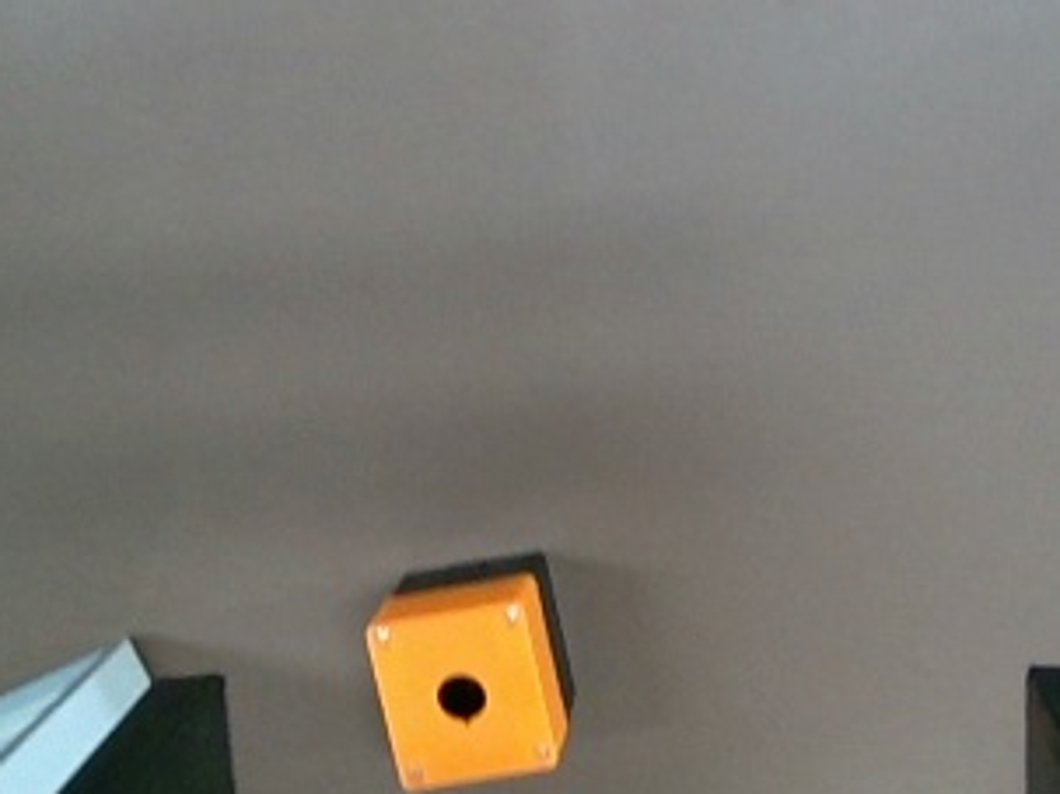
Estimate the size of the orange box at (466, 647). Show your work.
Real size ≈ 9.7 cm
Endpoints: (450, 566), (492, 779)
Apparent size = √((492 − 450)² + (779 − 566)²) = 217 px
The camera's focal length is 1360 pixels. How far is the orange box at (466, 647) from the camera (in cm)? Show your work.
Depth = focal length × real size / apparent size = 1360 × 9.7 / 217 = 60.8 cm
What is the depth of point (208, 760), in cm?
14.7
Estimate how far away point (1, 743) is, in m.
0.61
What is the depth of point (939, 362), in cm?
63.1
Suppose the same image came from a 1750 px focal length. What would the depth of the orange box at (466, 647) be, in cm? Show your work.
Depth = focal length × real size / apparent size = 1750 × 9.7 / 217 = 78.2 cm
